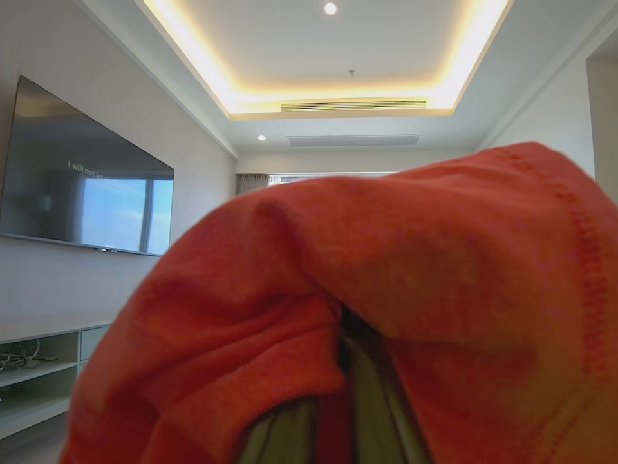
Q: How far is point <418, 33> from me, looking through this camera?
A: I'd estimate 2.03 meters.
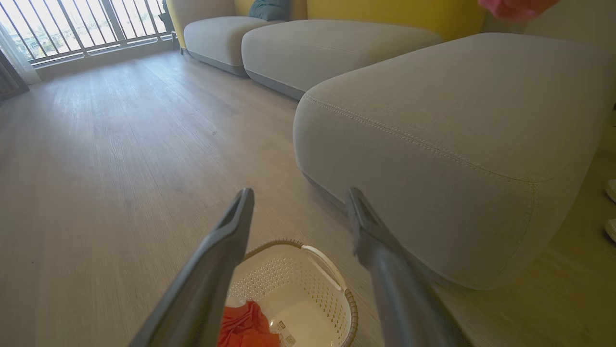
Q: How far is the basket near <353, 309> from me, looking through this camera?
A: I'd estimate 0.36 meters.
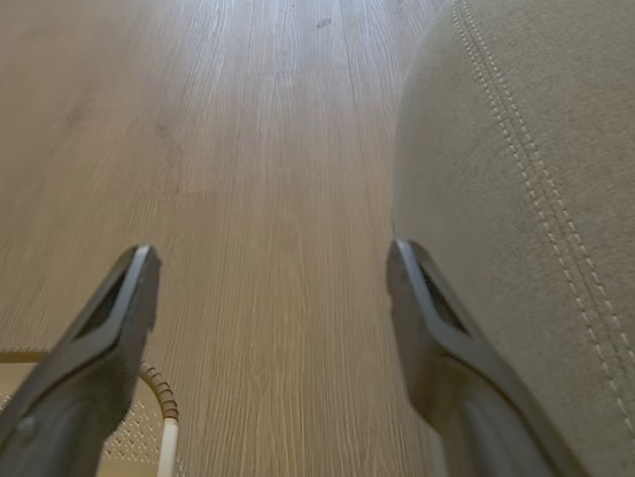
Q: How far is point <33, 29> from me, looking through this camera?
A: I'd estimate 1.12 meters.
